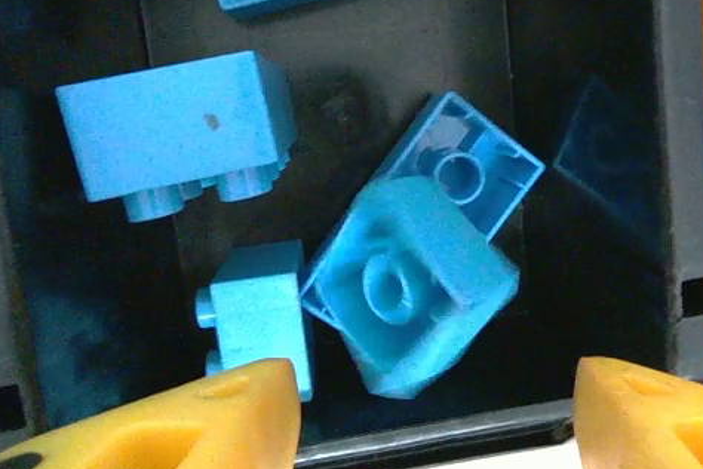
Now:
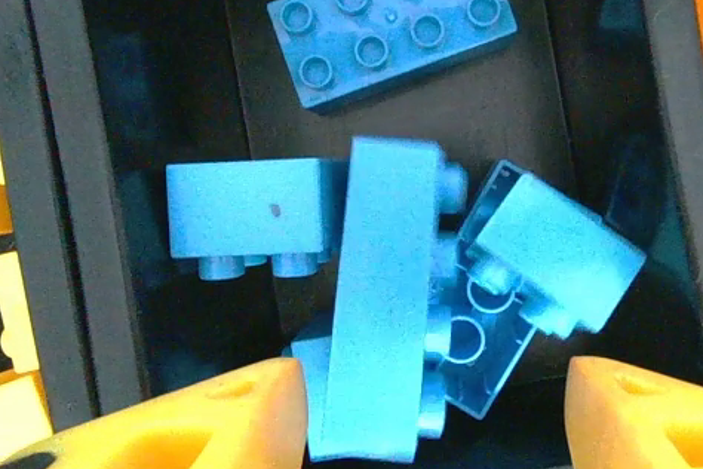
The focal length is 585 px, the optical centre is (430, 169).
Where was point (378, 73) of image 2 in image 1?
out of view
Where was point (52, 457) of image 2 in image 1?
on the gripper
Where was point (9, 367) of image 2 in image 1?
out of view
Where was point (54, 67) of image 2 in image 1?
out of view
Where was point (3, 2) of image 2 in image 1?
out of view
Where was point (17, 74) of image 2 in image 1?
out of view
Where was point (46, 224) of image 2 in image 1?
out of view
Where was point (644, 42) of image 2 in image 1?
out of view
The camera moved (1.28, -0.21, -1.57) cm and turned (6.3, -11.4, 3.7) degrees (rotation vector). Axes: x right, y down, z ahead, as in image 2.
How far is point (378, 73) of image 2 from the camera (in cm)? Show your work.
In image 1: out of view, so can't triangulate
Estimated depth ≈ 15.6 cm
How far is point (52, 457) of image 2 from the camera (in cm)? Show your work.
In image 1: it moves with the camera, so can't triangulate
Estimated depth ≈ 6.2 cm
